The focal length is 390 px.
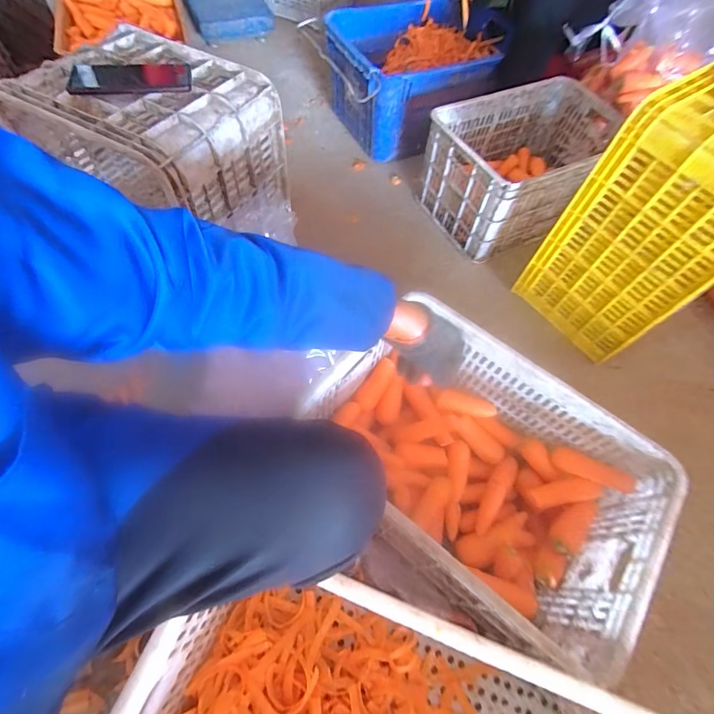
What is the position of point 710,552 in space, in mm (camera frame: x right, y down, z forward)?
(755, 418, 829)

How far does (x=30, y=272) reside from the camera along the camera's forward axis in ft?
0.682

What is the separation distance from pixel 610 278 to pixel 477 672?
0.814 m

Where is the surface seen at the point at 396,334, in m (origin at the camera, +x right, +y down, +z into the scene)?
(0.047, -0.027, 0.463)

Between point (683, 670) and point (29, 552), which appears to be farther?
point (683, 670)

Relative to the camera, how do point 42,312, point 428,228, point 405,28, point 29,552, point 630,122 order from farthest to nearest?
1. point 405,28
2. point 428,228
3. point 630,122
4. point 42,312
5. point 29,552

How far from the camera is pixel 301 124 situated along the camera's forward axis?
142.9cm

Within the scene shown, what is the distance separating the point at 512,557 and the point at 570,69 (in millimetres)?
1424

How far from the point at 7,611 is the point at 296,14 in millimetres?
2188

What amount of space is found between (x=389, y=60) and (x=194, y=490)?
1.622m

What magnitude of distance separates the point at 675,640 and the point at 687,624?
0.047 metres

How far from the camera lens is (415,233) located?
3.900 ft

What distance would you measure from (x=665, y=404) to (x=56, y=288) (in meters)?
1.253

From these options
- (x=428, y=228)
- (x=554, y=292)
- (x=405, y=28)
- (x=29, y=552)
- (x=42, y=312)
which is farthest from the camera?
(x=405, y=28)

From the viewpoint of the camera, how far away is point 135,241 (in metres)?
0.269

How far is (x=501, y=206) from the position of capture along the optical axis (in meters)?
0.990

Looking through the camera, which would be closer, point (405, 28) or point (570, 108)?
point (570, 108)

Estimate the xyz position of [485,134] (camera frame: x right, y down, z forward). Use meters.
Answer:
(0.396, -0.688, 1.201)

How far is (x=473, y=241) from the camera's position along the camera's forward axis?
3.688 feet

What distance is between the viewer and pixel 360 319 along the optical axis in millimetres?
408

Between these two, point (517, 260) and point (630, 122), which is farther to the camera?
point (517, 260)

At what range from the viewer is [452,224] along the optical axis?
1.156 metres

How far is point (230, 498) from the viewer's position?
0.327 metres
